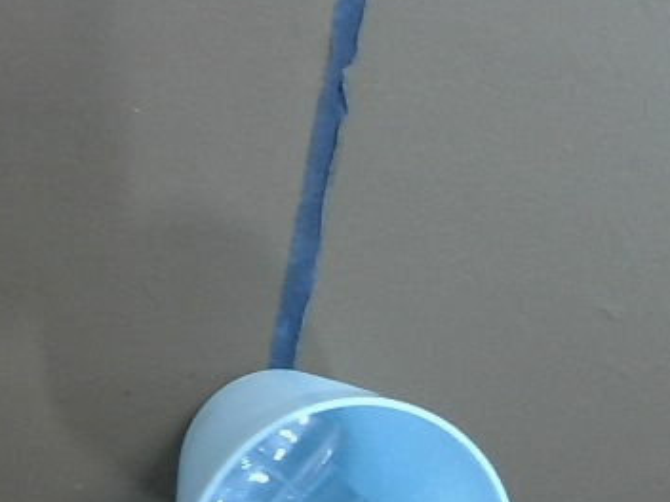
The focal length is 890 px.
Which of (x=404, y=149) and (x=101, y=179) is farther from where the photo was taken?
(x=404, y=149)

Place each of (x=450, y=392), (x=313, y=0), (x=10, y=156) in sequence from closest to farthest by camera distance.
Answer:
(x=10, y=156) → (x=313, y=0) → (x=450, y=392)

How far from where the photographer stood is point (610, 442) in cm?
30.9

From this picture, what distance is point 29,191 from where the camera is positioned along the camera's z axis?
25.0 cm

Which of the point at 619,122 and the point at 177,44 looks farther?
the point at 619,122

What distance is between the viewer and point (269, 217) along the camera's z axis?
0.271 metres

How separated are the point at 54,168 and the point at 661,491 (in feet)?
0.747

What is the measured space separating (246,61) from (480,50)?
77 mm

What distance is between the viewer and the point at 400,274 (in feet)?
0.932

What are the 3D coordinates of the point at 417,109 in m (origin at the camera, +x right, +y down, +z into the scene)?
(0.026, -0.045, 0.282)

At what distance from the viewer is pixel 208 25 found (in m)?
0.261

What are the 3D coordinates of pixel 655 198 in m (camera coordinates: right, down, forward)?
(0.107, -0.018, 0.308)

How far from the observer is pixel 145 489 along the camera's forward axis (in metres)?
0.266

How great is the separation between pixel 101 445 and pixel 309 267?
0.269 ft

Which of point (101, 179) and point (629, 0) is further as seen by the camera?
point (629, 0)

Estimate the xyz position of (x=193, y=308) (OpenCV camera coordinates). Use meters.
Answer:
(-0.043, 0.018, 0.266)

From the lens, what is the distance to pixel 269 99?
26.8 centimetres

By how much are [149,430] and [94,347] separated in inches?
1.20

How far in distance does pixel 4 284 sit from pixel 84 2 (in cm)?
8.6

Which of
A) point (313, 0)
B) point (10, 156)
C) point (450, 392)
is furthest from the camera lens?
point (450, 392)

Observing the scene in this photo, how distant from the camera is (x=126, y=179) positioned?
25.8 cm

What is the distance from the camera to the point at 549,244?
0.298 meters

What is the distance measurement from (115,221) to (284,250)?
0.052 meters
